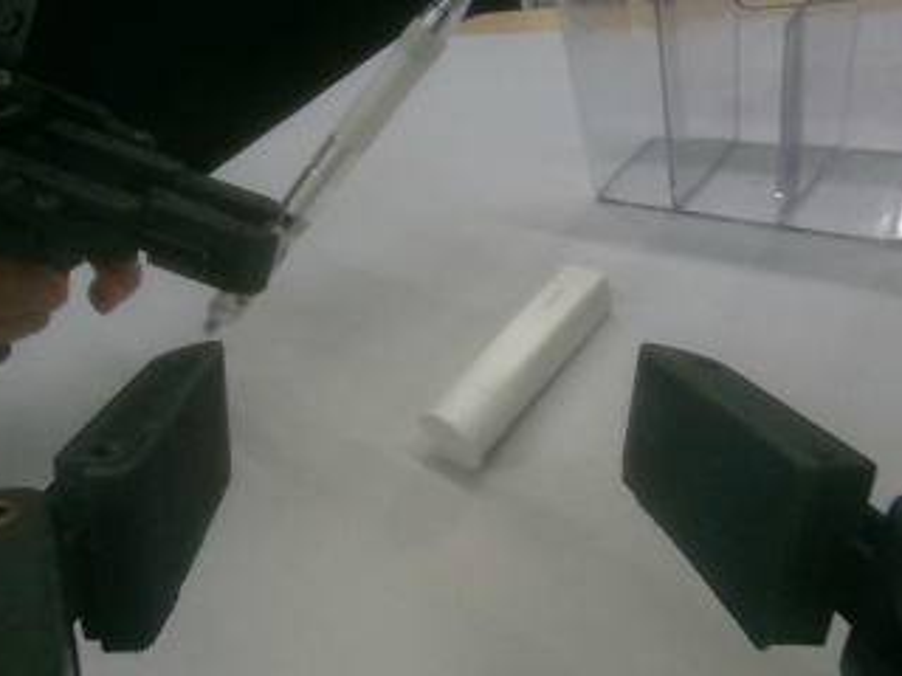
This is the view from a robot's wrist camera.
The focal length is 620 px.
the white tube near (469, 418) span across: 2.4 cm.
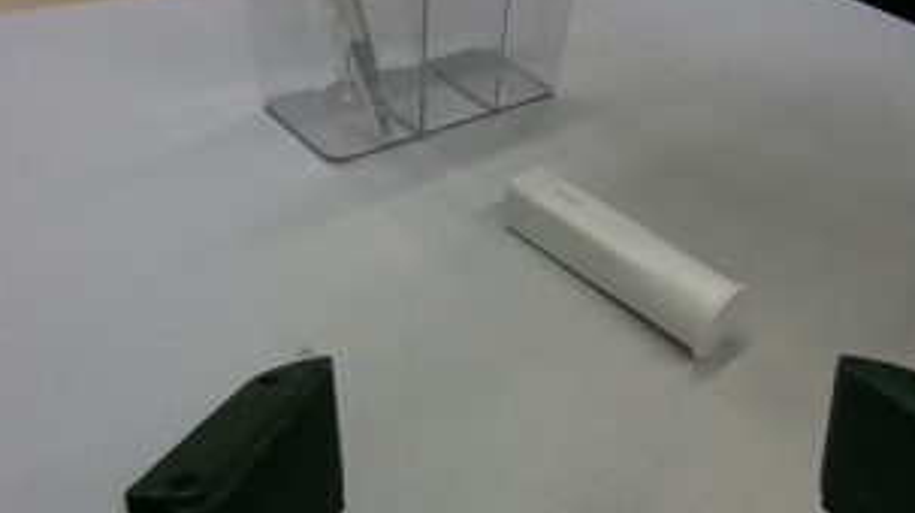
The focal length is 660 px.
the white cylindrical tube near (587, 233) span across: 2.5 cm.
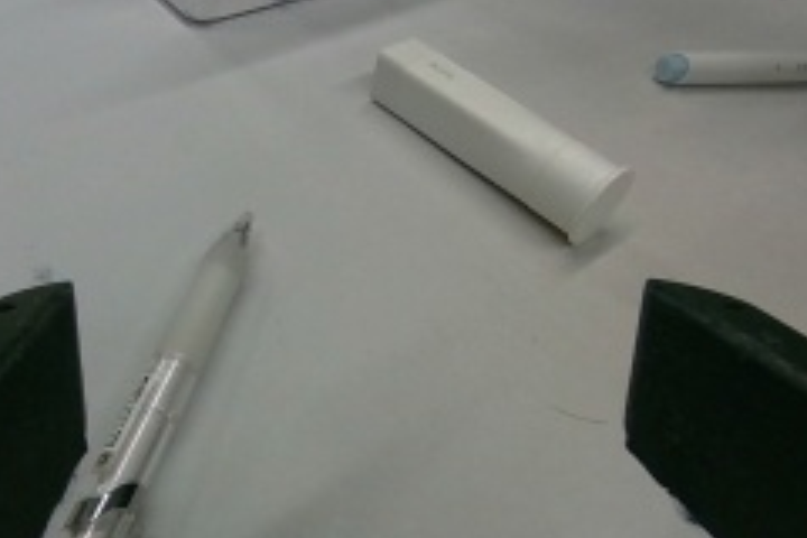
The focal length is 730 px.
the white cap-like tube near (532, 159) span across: 2.4 cm.
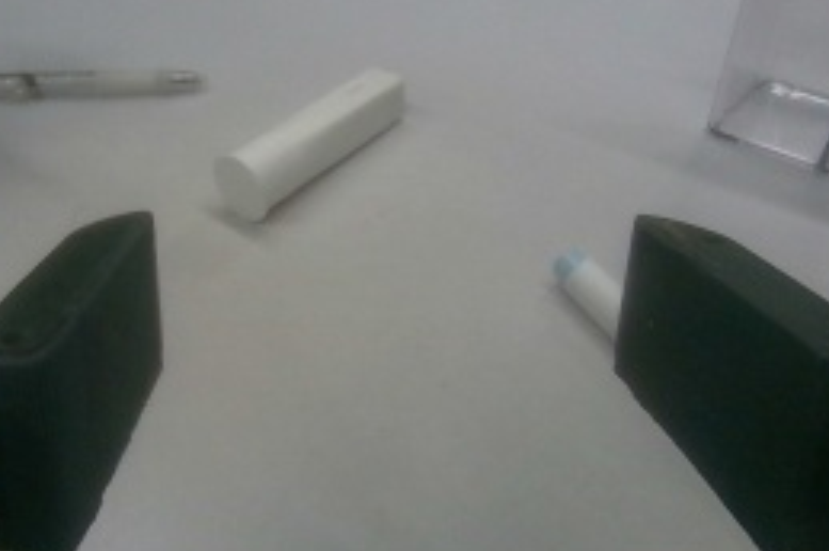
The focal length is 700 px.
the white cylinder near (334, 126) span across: 2.4 cm.
